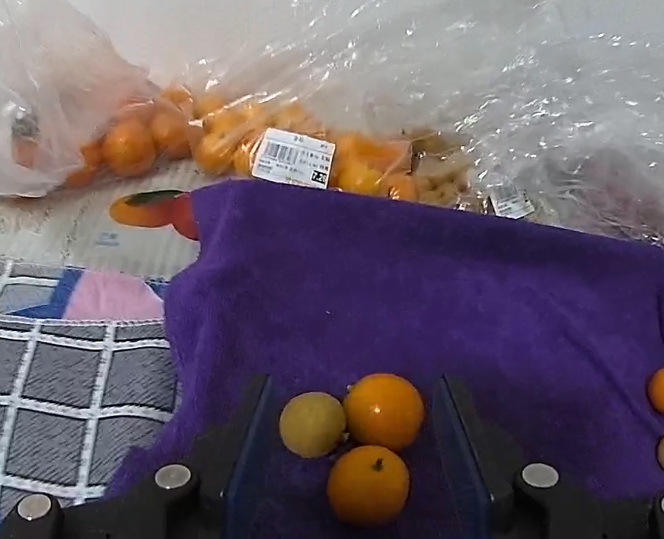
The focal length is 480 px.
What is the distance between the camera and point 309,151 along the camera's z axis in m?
0.317

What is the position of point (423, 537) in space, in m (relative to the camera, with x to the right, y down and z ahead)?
(0.037, 0.111, 0.172)

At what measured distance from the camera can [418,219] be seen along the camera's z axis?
28.9 centimetres

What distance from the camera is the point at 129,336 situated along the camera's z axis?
0.221m

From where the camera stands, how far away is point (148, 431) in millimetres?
186

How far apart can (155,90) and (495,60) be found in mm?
268

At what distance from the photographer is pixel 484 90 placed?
32.2 centimetres

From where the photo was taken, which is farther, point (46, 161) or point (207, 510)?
point (46, 161)

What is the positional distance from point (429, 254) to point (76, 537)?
259 mm

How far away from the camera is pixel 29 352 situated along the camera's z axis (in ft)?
0.660

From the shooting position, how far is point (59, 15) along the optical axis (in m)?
0.208

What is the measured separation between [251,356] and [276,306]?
37mm

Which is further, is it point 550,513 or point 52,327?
point 52,327

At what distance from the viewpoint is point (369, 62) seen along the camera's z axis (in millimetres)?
312

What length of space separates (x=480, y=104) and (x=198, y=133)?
0.693 ft

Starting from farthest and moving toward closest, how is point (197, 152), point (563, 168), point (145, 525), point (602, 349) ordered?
1. point (197, 152)
2. point (563, 168)
3. point (602, 349)
4. point (145, 525)

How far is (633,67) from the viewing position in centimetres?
25.1

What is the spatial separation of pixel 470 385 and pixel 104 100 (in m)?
0.269

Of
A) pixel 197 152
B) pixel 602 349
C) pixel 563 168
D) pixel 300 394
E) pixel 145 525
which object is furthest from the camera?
pixel 197 152

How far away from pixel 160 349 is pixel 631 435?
0.859 feet

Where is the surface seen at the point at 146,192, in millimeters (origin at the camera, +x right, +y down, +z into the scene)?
(-129, -53, 309)

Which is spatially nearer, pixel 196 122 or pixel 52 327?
pixel 52 327

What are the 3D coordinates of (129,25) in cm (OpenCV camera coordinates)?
(-17.2, -20.3, 33.6)
